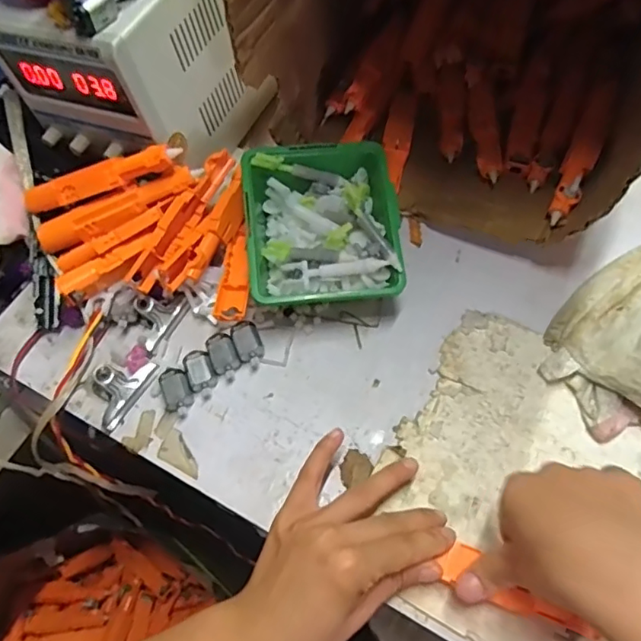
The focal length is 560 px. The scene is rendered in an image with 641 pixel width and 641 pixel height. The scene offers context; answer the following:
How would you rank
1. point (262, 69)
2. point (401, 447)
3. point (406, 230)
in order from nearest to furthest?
point (401, 447)
point (262, 69)
point (406, 230)

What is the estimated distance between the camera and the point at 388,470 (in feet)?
1.171

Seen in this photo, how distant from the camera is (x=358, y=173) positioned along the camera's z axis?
0.439 meters

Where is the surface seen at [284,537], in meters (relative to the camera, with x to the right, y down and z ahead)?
(-0.021, 0.125, 0.325)

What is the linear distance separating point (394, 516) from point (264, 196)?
25.4cm

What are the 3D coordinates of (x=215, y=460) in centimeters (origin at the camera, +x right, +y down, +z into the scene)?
(-7.2, 9.6, 38.8)

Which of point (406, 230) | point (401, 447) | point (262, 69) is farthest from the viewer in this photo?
point (406, 230)

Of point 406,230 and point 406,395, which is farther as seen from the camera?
point 406,230

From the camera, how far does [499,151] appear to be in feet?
1.516

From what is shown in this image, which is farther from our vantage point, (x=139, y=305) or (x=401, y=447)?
(x=139, y=305)

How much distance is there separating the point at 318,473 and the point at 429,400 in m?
0.101

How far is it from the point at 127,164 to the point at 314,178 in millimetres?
136

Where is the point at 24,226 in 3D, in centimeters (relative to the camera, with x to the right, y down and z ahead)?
(-22.0, -7.0, 42.1)

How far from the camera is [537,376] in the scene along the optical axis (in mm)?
404

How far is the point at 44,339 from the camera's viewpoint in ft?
1.405

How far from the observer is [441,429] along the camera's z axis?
389 millimetres

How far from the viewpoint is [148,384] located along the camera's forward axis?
0.410 m

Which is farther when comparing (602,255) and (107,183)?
(602,255)

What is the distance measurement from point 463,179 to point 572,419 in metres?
0.209

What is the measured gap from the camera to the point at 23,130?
1.442ft

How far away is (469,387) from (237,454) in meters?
0.169

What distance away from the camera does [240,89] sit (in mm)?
469

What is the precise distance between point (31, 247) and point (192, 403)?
0.171m
